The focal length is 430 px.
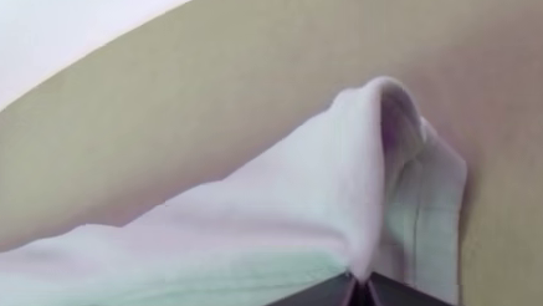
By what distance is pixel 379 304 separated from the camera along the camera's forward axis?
7.6 centimetres

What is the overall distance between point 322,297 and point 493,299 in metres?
0.122

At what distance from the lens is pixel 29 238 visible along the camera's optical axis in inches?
13.39

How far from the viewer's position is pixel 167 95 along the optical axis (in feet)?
0.938

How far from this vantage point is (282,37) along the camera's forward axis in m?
0.250

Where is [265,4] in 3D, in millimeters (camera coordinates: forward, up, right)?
(265, 95, -7)

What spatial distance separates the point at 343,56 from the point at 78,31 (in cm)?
26.0

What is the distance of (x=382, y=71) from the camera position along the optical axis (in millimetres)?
213

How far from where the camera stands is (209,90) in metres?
0.267

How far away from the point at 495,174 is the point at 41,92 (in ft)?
1.323

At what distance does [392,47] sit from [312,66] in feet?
0.149

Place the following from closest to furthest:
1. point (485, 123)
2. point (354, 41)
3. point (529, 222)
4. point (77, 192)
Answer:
1. point (529, 222)
2. point (485, 123)
3. point (354, 41)
4. point (77, 192)

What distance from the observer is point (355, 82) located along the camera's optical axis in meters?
0.219

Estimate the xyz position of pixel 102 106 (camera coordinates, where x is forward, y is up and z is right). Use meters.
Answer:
(0.321, 0.037, -0.136)

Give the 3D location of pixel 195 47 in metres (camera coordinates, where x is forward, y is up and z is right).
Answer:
(0.284, 0.071, -0.054)

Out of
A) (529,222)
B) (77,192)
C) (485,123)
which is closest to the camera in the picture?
(529,222)

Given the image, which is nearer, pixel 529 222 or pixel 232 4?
pixel 529 222

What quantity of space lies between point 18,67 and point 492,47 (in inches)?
17.04

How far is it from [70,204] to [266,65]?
0.638ft

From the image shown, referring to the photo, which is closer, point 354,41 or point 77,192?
point 354,41

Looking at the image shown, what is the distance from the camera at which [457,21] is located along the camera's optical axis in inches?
7.87

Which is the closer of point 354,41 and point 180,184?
point 354,41

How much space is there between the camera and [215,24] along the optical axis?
0.924 ft
